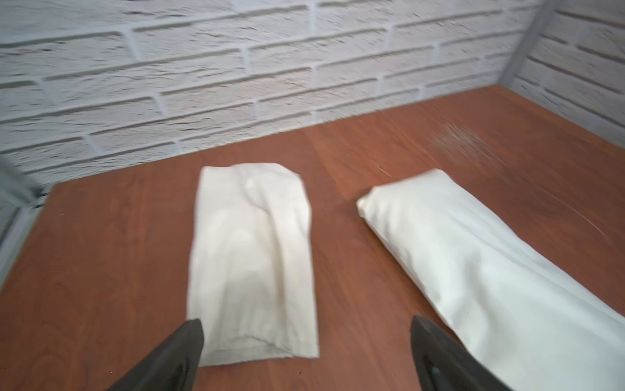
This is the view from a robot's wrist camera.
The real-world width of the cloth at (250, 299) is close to 14 cm.
